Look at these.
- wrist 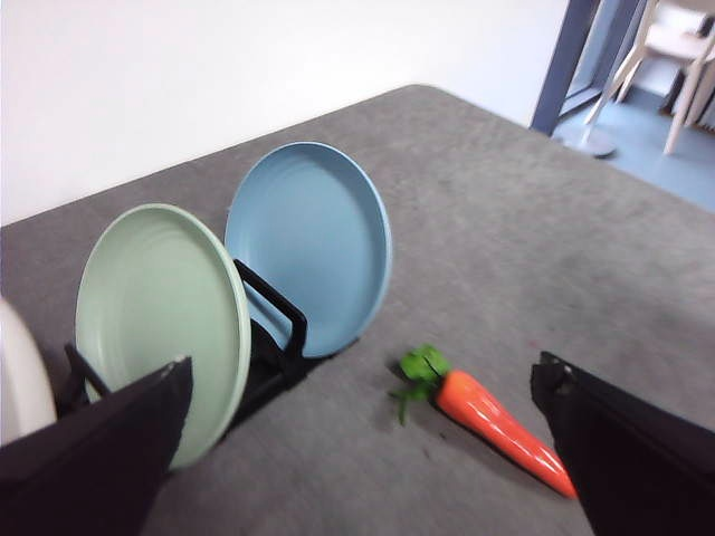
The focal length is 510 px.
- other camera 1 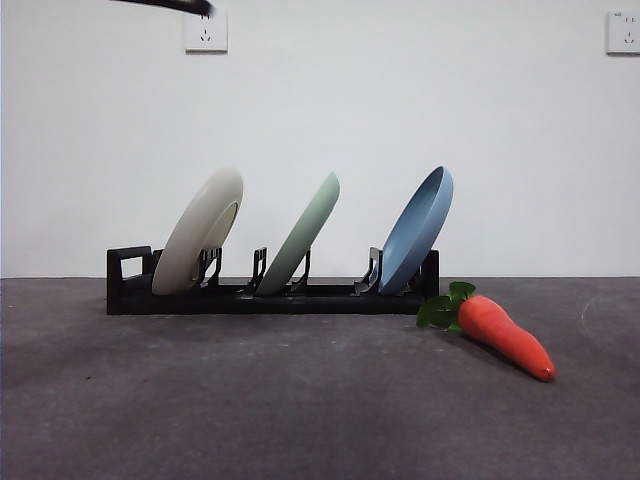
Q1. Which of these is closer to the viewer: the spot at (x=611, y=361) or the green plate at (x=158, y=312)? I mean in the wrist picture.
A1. The closer one is the green plate at (x=158, y=312).

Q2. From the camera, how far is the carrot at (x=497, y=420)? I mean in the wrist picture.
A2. About 0.452 metres from the camera.

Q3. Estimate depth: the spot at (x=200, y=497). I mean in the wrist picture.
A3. It's 0.054 metres away.

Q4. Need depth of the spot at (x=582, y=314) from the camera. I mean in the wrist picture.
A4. Approximately 0.596 metres.

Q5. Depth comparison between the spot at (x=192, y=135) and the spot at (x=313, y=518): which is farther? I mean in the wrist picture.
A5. That's the spot at (x=192, y=135).

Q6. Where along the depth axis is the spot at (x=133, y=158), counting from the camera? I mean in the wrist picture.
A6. 0.707 metres, roughly.

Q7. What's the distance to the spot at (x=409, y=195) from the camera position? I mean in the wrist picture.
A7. It's about 0.745 metres away.

